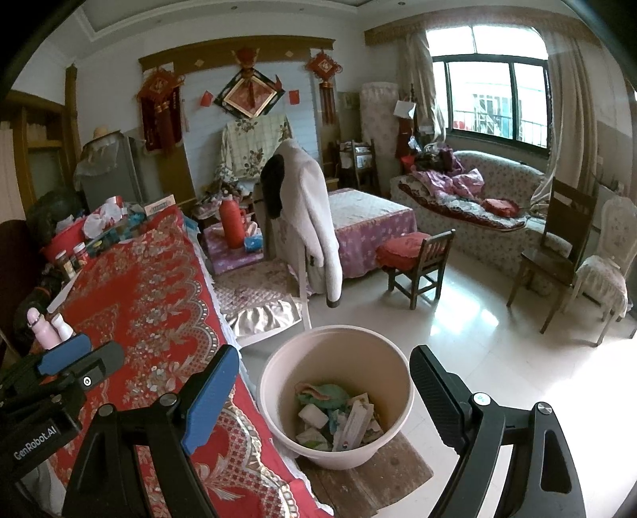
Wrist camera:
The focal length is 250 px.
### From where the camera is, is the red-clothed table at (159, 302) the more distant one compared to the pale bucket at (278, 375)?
yes

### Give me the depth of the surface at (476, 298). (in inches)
About 59.7 in.

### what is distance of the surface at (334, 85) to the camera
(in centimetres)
263.0 cm, roughly.

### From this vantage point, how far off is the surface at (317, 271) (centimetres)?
Its depth is about 90.4 cm.

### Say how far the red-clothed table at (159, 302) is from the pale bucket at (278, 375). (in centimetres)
Estimated: 37.1 cm.

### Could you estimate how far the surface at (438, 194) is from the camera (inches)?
Maybe 81.7 in.

